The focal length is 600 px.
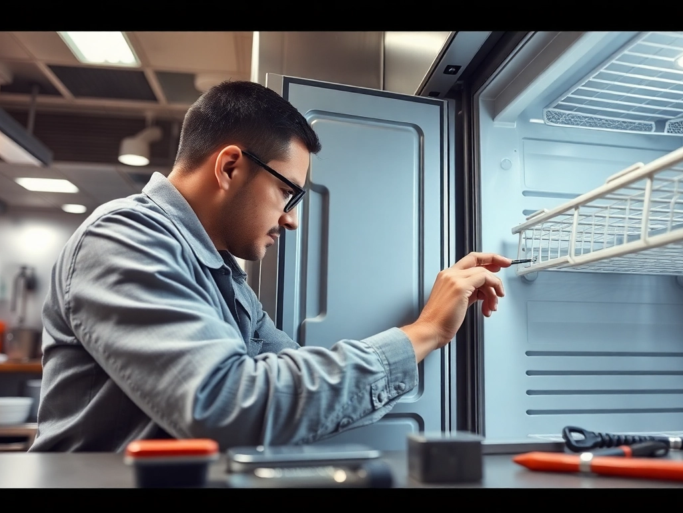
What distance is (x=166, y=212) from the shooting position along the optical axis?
1.06m

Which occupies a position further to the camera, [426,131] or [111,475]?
[426,131]

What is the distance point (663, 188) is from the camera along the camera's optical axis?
92cm

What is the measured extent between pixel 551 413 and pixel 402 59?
2.94ft

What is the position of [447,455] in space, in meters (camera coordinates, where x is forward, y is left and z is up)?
(0.52, -0.09, -0.17)

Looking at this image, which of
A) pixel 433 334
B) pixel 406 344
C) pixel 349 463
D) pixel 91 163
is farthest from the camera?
pixel 91 163

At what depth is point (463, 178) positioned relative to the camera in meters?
1.28

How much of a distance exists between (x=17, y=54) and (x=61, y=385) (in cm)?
297

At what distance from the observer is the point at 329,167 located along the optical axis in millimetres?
1247

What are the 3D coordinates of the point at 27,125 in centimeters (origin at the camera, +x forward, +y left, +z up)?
(407, 205, 85)

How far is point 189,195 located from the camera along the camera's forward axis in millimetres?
1189

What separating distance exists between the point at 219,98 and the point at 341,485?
93 centimetres

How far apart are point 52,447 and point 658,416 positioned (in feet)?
3.66

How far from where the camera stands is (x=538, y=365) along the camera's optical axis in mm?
1194

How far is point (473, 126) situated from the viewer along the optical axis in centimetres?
126

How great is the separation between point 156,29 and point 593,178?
96 cm

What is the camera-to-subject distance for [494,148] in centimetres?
123

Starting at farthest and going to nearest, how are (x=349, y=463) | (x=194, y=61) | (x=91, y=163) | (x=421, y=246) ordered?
(x=91, y=163)
(x=194, y=61)
(x=421, y=246)
(x=349, y=463)

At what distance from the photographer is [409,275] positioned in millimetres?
1233

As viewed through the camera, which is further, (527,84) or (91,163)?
(91,163)

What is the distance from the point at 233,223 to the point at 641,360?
876mm

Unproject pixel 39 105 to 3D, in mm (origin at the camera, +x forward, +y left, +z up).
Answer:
(4065, 1972, 986)

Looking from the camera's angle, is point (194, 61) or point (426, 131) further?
point (194, 61)
